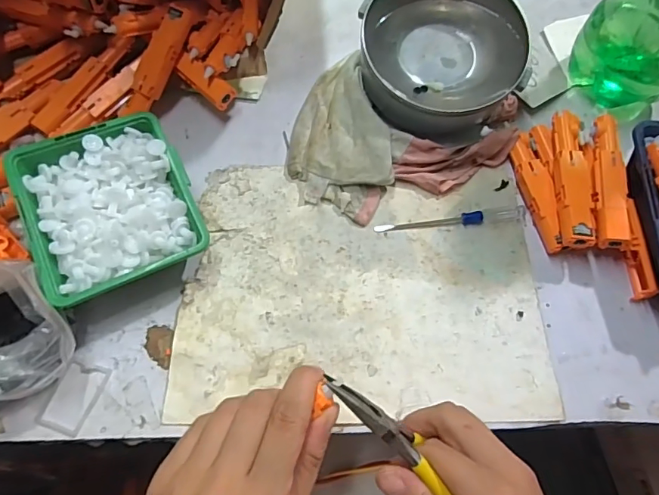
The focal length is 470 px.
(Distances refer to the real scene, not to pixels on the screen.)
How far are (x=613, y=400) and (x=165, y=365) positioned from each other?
32.1 centimetres

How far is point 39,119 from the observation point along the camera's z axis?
409 millimetres

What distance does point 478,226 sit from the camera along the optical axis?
1.295ft

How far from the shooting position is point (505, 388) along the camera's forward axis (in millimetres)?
344

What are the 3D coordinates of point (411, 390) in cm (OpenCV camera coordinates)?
(5.9, 10.0, 34.2)

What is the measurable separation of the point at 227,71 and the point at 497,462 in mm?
360

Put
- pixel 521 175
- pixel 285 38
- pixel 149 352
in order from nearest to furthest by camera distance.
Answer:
pixel 149 352, pixel 521 175, pixel 285 38

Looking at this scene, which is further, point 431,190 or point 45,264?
point 431,190

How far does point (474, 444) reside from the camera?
0.836 ft

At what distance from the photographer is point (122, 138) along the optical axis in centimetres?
35.9

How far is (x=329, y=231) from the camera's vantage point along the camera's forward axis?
1.286 ft

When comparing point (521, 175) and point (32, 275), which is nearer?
point (32, 275)

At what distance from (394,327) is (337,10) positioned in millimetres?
347

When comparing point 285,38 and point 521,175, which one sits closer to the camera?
point 521,175

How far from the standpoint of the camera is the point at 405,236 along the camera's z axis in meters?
0.391

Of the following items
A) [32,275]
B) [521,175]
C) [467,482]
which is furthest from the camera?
[521,175]

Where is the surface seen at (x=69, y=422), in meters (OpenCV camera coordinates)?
(-0.173, 0.115, 0.329)

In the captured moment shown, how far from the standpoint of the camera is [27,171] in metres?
0.346

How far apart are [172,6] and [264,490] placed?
37.4 centimetres

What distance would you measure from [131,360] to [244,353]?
8.0 centimetres

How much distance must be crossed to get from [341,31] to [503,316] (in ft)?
1.081

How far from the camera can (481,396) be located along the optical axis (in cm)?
33.9

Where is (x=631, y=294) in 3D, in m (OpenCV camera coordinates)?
(0.240, 0.037, 0.370)
